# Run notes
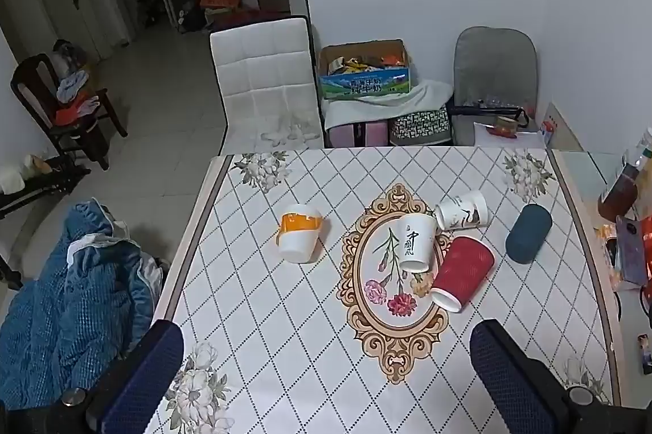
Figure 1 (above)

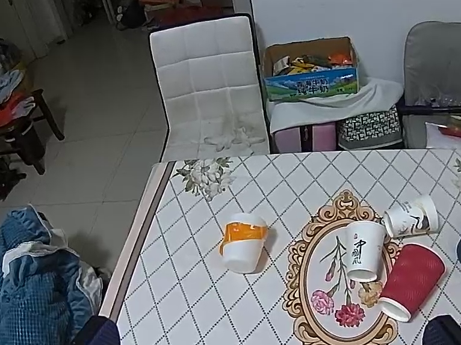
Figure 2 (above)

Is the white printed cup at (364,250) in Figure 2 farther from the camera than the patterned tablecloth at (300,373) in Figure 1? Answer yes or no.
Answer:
Yes.
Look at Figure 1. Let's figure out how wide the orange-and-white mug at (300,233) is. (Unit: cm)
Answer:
7.6 cm.
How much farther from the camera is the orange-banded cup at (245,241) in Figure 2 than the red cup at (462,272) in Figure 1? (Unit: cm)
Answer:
10.8 cm.
